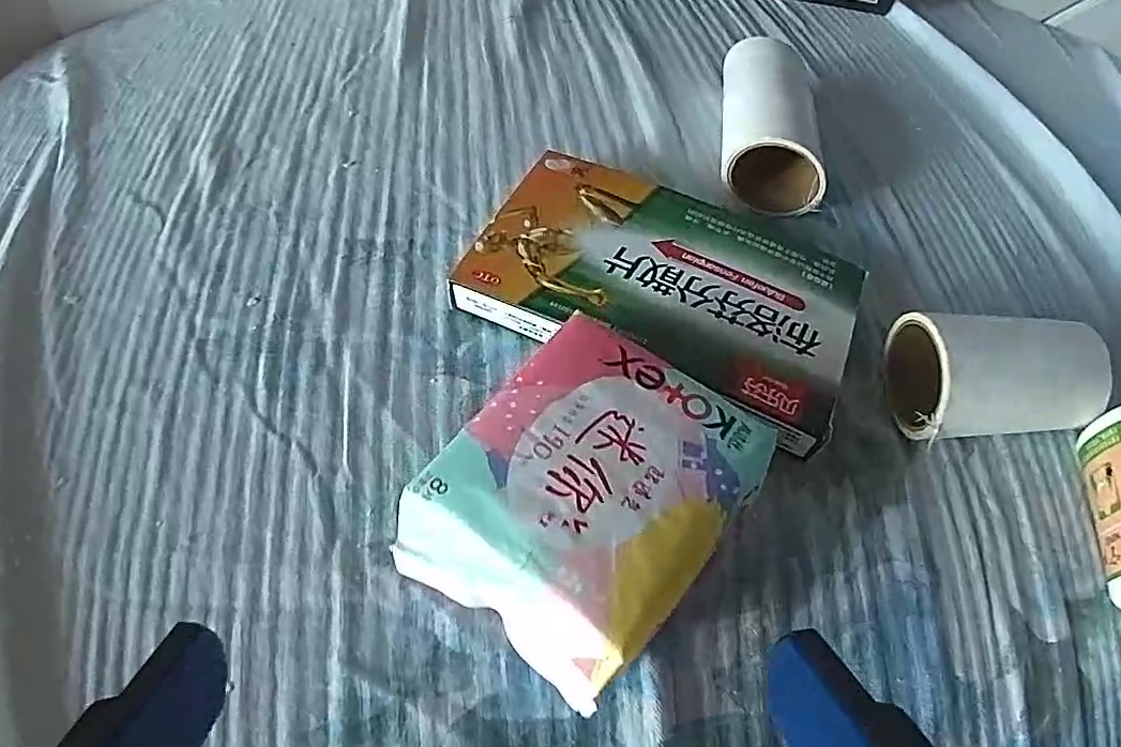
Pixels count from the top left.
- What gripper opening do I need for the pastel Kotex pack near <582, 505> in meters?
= 0.071
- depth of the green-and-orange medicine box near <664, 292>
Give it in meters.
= 0.223
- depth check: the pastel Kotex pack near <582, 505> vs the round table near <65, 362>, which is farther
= round table
